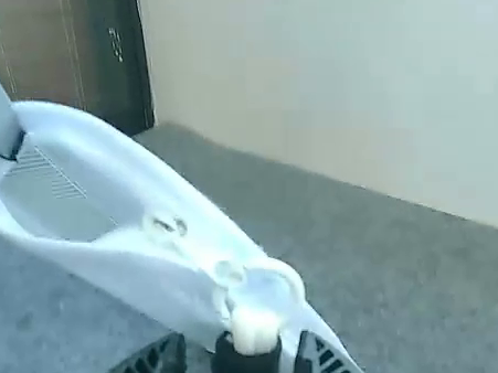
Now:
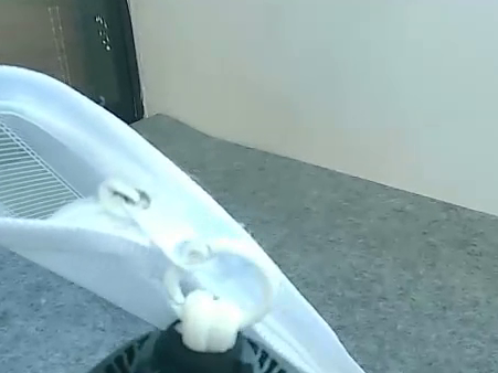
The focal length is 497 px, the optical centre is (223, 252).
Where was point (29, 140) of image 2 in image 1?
[68, 169]
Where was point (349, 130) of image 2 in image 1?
[354, 142]
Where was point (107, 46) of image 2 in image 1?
[120, 58]
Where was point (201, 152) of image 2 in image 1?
[210, 161]
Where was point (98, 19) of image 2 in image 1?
[111, 31]
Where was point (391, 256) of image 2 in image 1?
[393, 265]
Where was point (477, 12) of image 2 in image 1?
[477, 34]
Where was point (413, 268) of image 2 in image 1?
[413, 277]
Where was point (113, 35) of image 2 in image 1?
[125, 47]
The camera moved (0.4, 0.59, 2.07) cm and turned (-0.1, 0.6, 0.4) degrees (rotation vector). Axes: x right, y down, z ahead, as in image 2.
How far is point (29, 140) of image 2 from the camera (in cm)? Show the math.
Same point in image 1: (68, 169)
Lens distortion: small
Corrected for the turn = (68, 169) rotated by (0.1, -0.6, -0.4) degrees = (62, 169)
Parallax in x = 62 - 29 = 33 px
Pixels from centre = 62 - 223 = -161 px
Depth = (focal length * move right - pixels from centre * move ahead) / parallax = (497 * 0.4 - (-161) * 2.07) / 33 = (198.8 - (-333.27)) / 33 = 532.07 / 33 = 16.1 cm
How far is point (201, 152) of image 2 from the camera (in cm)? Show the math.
Same point in image 1: (210, 161)
Lens distortion: small
Corrected for the turn = (210, 161) rotated by (0.1, -0.6, -0.4) degrees = (204, 160)
Parallax in y = 160 - 152 = 8 px, too small to triangulate
Depth by eye: about 60.1 cm
